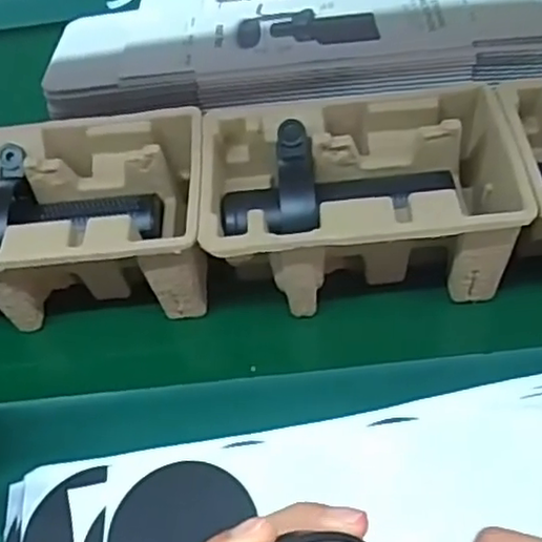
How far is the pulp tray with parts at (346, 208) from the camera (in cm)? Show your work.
Opposite edges: (198, 223), (534, 191)
Real size: about 26.2 cm
Size in pixels = sqrt((534 - 198)^2 + (223 - 191)^2) = 338 px
Focal length: about 700 px
Depth = focal length * real size / size in pixels = 700 * 26.2 / 338 = 54.3 cm
